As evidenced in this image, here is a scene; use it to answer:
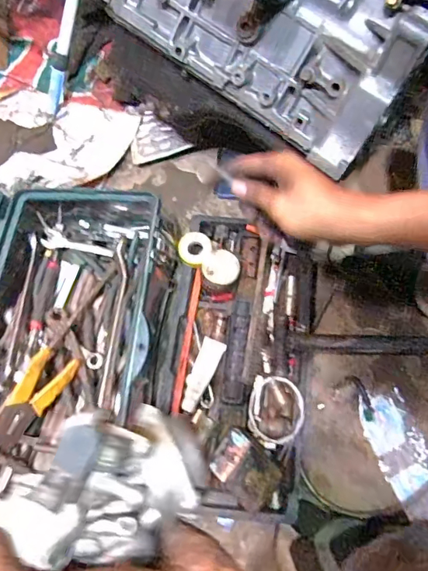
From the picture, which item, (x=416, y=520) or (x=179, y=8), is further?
(x=416, y=520)

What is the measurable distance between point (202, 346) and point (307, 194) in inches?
15.17

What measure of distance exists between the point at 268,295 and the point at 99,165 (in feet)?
1.326

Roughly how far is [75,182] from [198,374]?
404 millimetres

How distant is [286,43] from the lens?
1.804 ft

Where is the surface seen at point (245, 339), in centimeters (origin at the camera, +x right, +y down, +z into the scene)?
(5.4, 7.2, 71.5)

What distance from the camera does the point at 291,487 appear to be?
0.673 m

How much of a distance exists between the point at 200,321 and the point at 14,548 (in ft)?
1.659

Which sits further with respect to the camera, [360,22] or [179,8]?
[179,8]

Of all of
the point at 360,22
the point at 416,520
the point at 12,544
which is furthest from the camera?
the point at 416,520

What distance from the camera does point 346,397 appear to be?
0.701 m

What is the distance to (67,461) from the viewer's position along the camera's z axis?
0.854ft

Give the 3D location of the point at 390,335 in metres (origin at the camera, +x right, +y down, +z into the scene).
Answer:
(0.286, 0.075, 0.721)

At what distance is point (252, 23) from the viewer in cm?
55.4

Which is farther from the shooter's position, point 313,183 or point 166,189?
point 166,189

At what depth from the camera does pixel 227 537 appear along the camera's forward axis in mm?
703

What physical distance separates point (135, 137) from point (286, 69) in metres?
0.374

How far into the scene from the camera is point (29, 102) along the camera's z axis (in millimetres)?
916

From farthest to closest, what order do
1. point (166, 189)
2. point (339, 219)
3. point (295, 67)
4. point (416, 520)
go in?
point (166, 189) > point (416, 520) > point (295, 67) > point (339, 219)

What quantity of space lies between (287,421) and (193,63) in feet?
1.773

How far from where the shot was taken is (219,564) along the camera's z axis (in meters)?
0.269

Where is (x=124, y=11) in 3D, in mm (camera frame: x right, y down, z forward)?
(-132, -411, 631)

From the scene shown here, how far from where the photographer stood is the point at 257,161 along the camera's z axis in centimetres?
42.7
